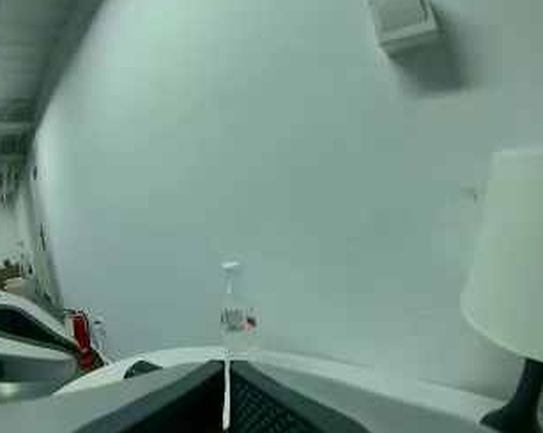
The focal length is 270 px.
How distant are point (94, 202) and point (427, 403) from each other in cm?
144.6

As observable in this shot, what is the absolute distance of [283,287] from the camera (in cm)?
54.8

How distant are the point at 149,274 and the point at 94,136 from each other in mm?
738

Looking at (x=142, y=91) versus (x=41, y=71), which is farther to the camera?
(x=41, y=71)

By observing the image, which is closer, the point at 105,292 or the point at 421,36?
the point at 421,36

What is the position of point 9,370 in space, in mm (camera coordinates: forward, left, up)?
(121, 186, -112)

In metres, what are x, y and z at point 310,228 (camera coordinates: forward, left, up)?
(0.497, -0.072, -0.023)

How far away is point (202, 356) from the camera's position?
1.788 ft

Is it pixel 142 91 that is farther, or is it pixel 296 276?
pixel 142 91

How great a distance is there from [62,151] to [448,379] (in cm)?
217.1

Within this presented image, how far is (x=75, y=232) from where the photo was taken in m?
1.493

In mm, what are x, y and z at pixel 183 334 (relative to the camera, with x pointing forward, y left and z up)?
(813, 290, -399)

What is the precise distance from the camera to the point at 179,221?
2.416ft

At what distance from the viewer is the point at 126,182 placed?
0.913m

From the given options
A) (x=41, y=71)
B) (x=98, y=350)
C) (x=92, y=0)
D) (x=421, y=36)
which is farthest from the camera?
(x=41, y=71)

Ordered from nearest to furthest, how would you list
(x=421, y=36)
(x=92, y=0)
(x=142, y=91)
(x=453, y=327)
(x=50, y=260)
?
(x=421, y=36) < (x=453, y=327) < (x=142, y=91) < (x=92, y=0) < (x=50, y=260)

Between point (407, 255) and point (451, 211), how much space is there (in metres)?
0.093

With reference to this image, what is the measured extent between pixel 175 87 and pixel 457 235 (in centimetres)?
72.6

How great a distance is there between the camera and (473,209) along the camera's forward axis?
1.116ft

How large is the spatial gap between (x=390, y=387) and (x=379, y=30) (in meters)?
0.553

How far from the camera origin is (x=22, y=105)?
7.071 ft

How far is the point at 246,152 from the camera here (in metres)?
0.561

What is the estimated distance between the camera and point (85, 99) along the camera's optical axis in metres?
1.117
